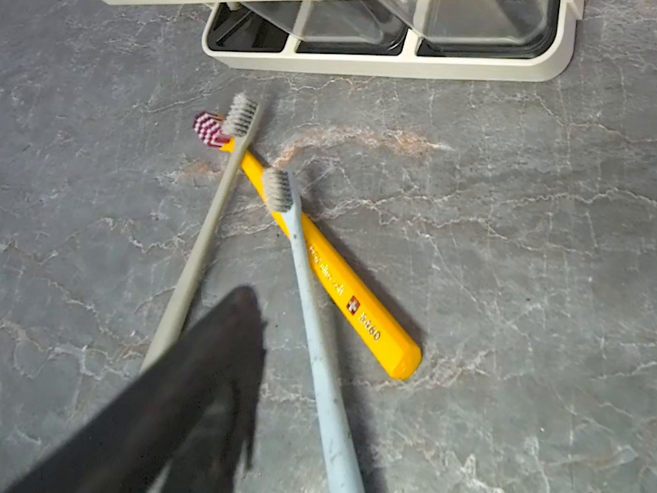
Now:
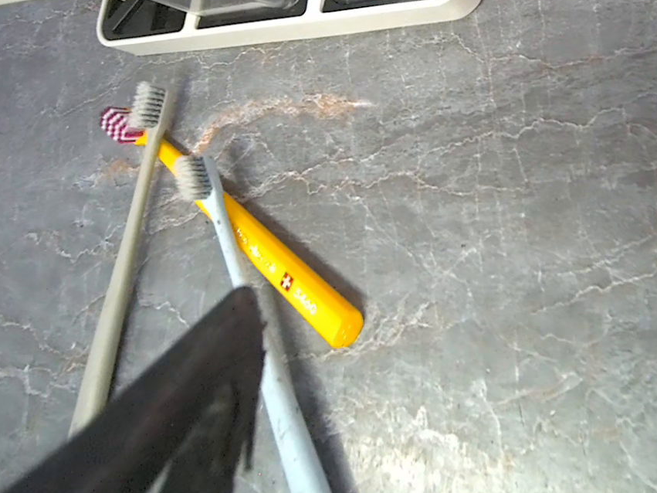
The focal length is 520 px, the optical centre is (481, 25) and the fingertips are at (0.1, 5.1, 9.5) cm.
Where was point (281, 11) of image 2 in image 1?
[378, 48]
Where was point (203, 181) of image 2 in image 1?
[286, 195]
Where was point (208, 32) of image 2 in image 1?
[306, 56]
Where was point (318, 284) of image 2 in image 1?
[382, 313]
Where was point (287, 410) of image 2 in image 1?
[339, 434]
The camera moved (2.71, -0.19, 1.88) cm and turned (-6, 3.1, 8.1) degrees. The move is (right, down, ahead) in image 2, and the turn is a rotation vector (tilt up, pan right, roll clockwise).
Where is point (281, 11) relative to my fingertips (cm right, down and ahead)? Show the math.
Same point in image 1: (378, 48)
Lens distortion: small
With the camera's turn undone = (378, 48) rotated by (6, -3.1, -8.1) degrees = (349, 10)
Disparity in x = 349 - 281 = 68 px
Pixels from centre = 349 - 481 = -132 px
Depth = (focal length × move right - pixels from centre × move ahead) / disparity = (520 × 2.71 - (-132) × 1.88) / 68 = (1409.2 - (-248.16)) / 68 = 1657.36 / 68 = 24.4 cm
Right of the camera = (x - centre x) × depth / focal length = (281 - 481) × 24.4 / 520 = -9.4 cm
Down from the camera = (y - centre y) × depth / focal length = (11 - 25) × 24.4 / 520 = -0.7 cm
From the fingertips = (right, down, depth) - fingertips = (-9.4, -0.7, 24.4) - (0.1, 5.1, 9.5) = (-9.5, -5.8, 14.9) cm
Between the fingers? no
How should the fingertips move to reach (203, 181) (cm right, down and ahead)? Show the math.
Same point in image 1: (286, 195)
Lens distortion: small
With the camera's turn undone = (286, 195) rotated by (6, -3.1, -8.1) degrees = (282, 167)
Disparity in x = 282 - 203 = 79 px
Pixels from centre = 282 - 481 = -199 px
Depth = (focal length × move right - pixels from centre × move ahead) / disparity = (520 × 2.71 - (-199) × 1.88) / 79 = (1409.2 - (-374.12)) / 79 = 1783.32 / 79 = 22.6 cm
Right of the camera ≈ -12.2 cm
Down from the camera ≈ 6.3 cm
From the fingertips = (right, down, depth) - fingertips = (-12.2, 6.3, 22.6) - (0.1, 5.1, 9.5) = (-12.3, 1.2, 13.1) cm
Between the fingers? no
